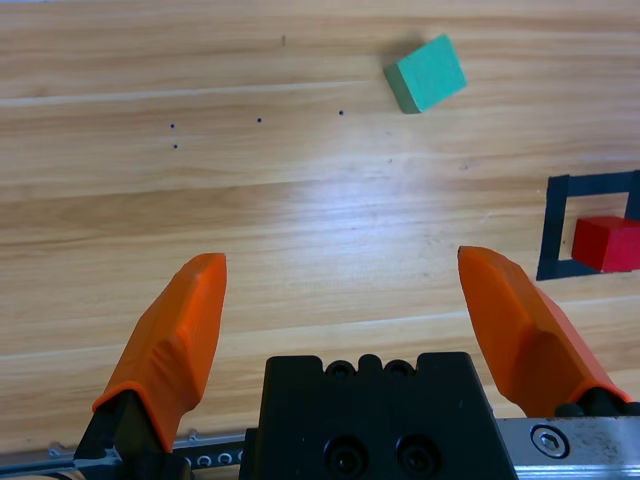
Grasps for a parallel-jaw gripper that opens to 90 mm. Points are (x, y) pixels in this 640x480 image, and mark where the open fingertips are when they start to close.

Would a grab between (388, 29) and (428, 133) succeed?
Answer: Yes

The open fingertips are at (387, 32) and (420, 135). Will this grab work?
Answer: Yes

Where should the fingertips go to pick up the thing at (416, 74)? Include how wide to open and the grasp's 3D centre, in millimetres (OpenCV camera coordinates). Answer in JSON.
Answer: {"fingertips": [[406, 38], [431, 115]], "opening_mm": 61, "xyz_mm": [79, -131, 309]}

